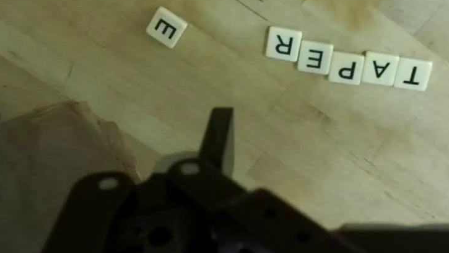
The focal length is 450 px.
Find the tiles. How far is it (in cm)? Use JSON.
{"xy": [345, 69], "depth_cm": 26.5}
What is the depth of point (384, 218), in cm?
31.0
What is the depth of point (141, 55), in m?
0.279
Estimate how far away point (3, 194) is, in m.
0.336
